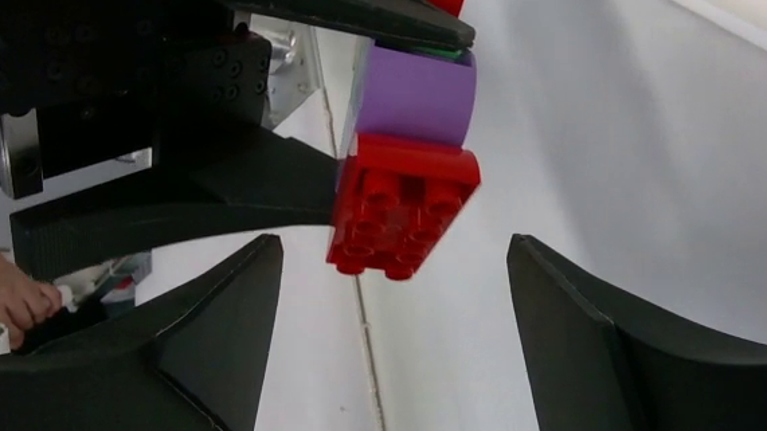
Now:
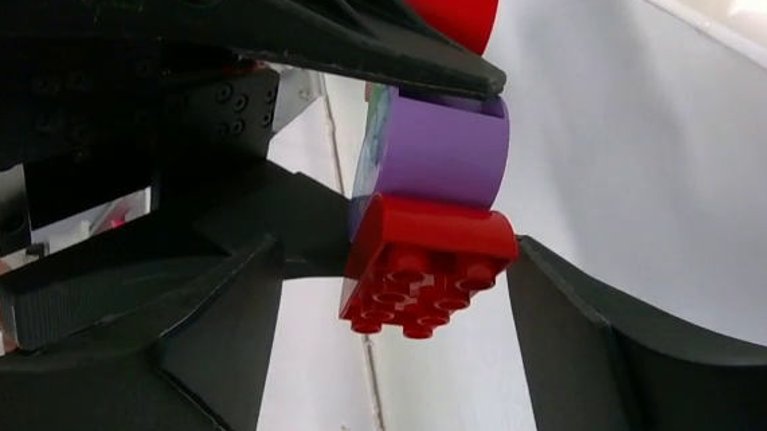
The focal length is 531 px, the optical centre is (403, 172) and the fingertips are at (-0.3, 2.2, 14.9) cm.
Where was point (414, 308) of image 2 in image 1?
[391, 241]
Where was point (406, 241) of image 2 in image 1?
[379, 167]
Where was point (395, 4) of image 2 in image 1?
out of view
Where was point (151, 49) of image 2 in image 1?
[152, 11]
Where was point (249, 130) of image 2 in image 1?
[243, 96]
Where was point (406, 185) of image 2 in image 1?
[383, 126]
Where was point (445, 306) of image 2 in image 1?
[419, 237]
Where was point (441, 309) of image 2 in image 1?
[416, 241]
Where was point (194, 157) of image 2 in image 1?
[192, 120]
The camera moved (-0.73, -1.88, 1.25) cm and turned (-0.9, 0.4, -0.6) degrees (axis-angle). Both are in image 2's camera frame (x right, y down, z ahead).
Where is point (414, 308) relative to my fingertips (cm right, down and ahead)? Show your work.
Match in image 1: (391, 241)
Lens distortion: small
Corrected for the turn = (391, 241) rotated by (0.9, -0.4, 0.6) degrees = (387, 232)
Disparity in y = 232 - 308 = -76 px
Pixels from centre = 232 - 172 = 60 px
Depth = (focal length · move down - pixels from centre · move ahead) / disparity = (531 · (-1.88) - 60 · 1.25) / (-76) = (-998.28 - 75) / (-76) = -1073.28 / (-76) = 14.1 cm
Right of the camera = (x - centre x) · depth / focal length = (414 - 403) · 14.1 / 531 = 0.3 cm
Down from the camera = (y - centre y) · depth / focal length = (308 - 172) · 14.1 / 531 = 3.6 cm
Offset = (right, down, depth) - fingertips = (0.3, 3.6, 14.1) - (-0.3, 2.2, 14.9) = (0.6, 1.4, -0.8) cm
If I closed now, would that point be between the fingertips? yes
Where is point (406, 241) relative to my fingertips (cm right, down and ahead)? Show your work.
Match in image 1: (379, 167)
Lens distortion: small
Corrected for the turn = (379, 167) rotated by (0.9, -0.4, 0.6) degrees = (375, 158)
Disparity in y = 158 - 241 = -83 px
Pixels from centre = 158 - 172 = -14 px
Depth = (focal length · move down - pixels from centre · move ahead) / disparity = (531 · (-1.88) - (-14) · 1.25) / (-83) = (-998.28 - (-17.5)) / (-83) = -980.78 / (-83) = 11.8 cm
Right of the camera = (x - centre x) · depth / focal length = (406 - 403) · 11.8 / 531 = 0.1 cm
Down from the camera = (y - centre y) · depth / focal length = (241 - 172) · 11.8 / 531 = 1.5 cm
Offset = (right, down, depth) - fingertips = (0.1, 1.5, 11.8) - (-0.3, 2.2, 14.9) = (0.4, -0.7, -3.1) cm
If I closed now, would that point be between the fingertips? no
